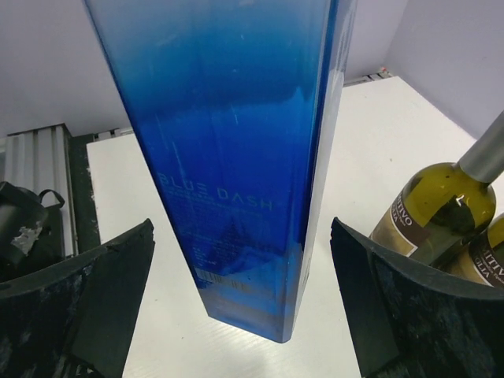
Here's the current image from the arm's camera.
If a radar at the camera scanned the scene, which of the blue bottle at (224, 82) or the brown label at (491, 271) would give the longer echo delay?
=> The brown label.
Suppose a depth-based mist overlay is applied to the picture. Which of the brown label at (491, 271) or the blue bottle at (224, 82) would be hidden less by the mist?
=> The blue bottle.
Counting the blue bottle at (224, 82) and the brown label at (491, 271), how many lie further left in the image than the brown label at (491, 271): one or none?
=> One.
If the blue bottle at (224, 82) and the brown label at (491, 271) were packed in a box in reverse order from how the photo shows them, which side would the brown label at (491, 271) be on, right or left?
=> Left.
